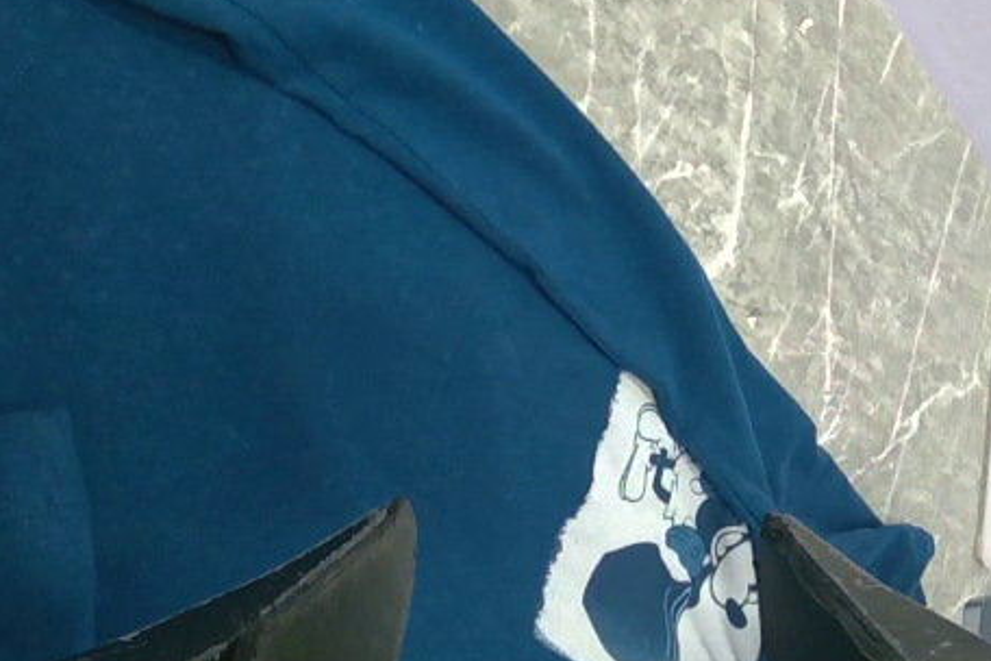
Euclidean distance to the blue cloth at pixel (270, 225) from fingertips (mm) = 175
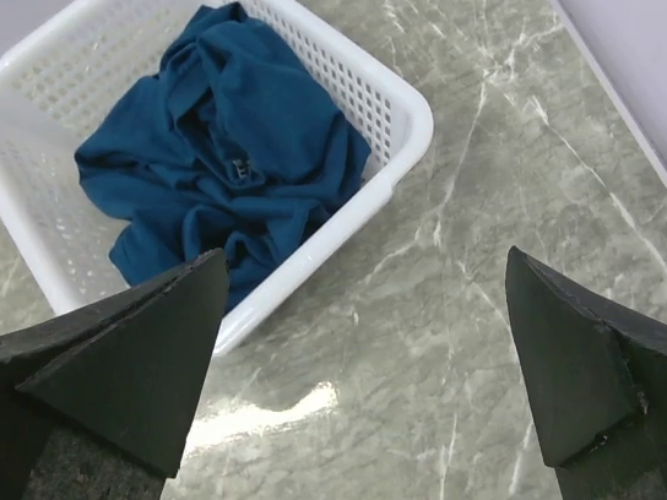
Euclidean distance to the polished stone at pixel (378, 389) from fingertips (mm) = 230
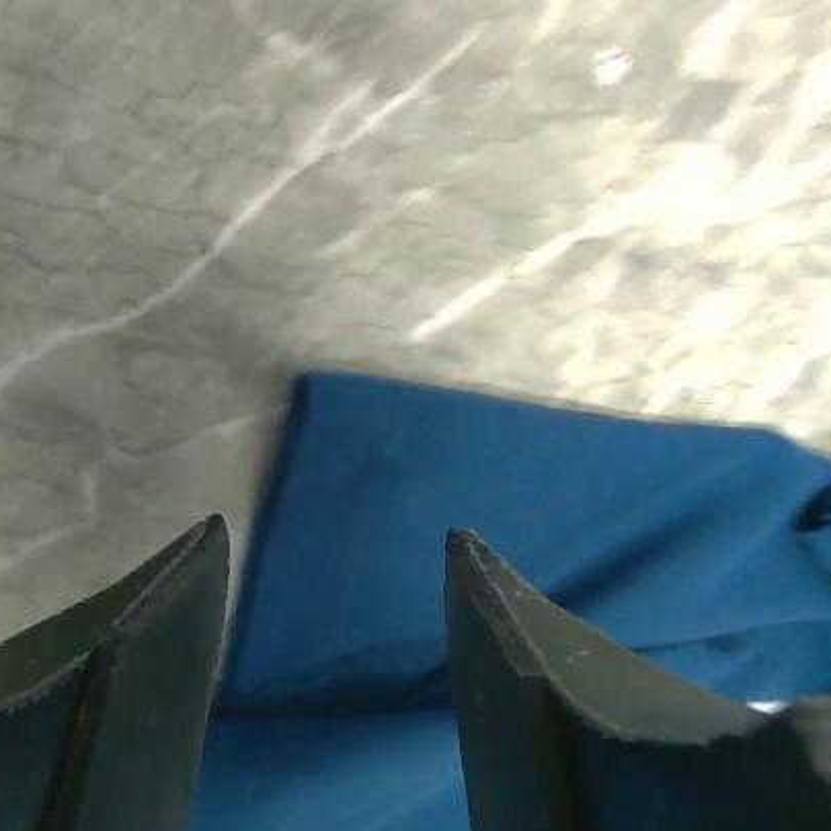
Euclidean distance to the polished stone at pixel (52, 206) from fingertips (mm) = 74
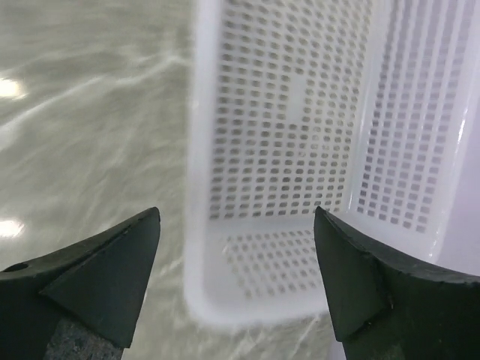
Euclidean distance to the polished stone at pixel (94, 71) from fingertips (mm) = 170
